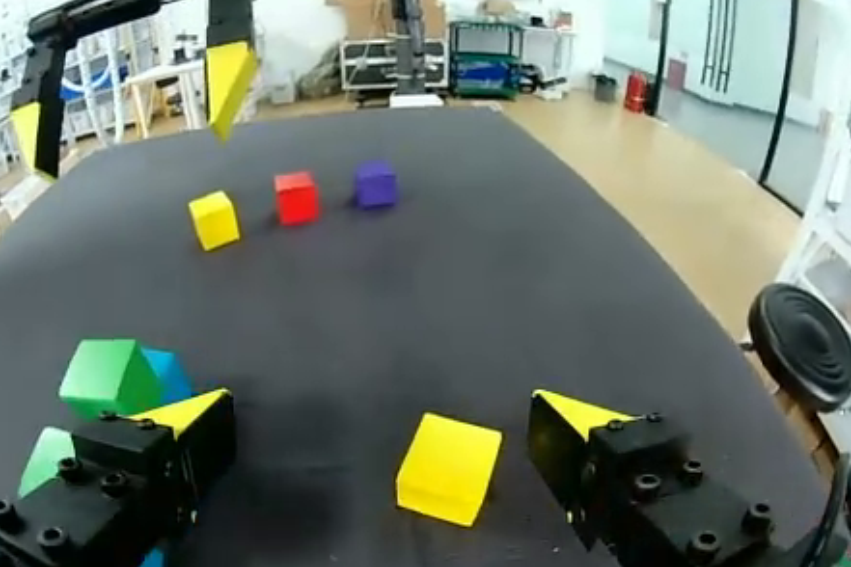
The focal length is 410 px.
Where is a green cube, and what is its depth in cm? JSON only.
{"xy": [110, 378], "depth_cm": 11.7}
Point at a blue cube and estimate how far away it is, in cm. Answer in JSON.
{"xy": [176, 388], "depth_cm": 16.5}
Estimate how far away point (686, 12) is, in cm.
269.3
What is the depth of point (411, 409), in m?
0.179
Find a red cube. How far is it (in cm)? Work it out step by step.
Pixel: (296, 189)
Opposite edges: (294, 175), (301, 222)
Apparent size = √((301 - 294)² + (222 - 175)²) = 48 px
True size ≈ 3.8 cm
Depth = focal length × true size / apparent size = 410 × 3.8 / 48 = 32.5 cm
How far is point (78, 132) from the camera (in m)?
3.472
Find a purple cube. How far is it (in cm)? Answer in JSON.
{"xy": [373, 180], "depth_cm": 32.6}
